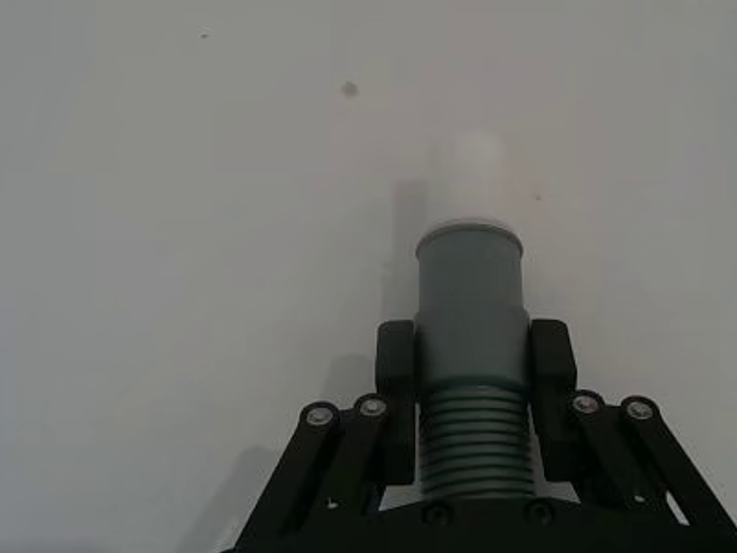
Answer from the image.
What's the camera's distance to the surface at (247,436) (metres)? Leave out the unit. 0.173
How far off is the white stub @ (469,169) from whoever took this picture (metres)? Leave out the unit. 0.187
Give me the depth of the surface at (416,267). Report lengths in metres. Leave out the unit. 0.188
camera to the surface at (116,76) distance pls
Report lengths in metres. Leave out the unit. 0.229
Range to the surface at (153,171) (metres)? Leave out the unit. 0.211
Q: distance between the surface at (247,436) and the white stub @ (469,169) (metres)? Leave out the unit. 0.086
